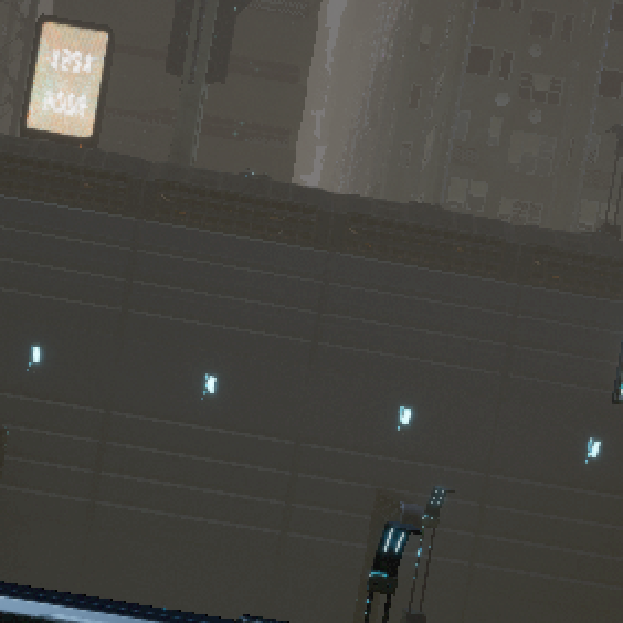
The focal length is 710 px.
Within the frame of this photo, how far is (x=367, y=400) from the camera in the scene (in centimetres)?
2221

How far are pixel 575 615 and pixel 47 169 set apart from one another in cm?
2183

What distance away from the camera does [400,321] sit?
73.8ft

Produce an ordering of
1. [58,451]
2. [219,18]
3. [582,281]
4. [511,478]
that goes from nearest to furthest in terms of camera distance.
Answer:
[58,451]
[511,478]
[582,281]
[219,18]

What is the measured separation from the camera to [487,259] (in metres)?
23.4

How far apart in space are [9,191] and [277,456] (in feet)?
38.7

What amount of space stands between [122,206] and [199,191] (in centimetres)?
248

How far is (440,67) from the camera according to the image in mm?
37614

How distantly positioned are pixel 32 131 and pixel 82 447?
10.6 meters

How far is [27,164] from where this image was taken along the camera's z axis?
73.6 feet

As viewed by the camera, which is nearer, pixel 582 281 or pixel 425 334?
pixel 425 334

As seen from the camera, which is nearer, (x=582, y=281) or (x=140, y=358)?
(x=140, y=358)

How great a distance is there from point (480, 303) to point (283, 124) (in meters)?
16.4

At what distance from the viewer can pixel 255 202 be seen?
22.9 meters

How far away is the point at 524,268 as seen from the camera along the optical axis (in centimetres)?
2351

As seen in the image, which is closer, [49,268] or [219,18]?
[49,268]

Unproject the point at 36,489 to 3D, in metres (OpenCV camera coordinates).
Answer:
(-8.57, 5.54, 20.75)

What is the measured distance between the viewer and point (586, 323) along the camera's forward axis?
76.1ft

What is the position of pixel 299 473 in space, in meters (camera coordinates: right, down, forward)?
(-0.42, 5.11, 21.54)

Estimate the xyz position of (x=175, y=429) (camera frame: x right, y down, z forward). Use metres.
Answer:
(-4.23, 3.70, 21.25)

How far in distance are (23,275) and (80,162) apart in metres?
4.05

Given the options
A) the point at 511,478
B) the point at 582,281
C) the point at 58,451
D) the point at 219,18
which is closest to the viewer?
the point at 58,451

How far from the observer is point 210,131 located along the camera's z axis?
1378 inches
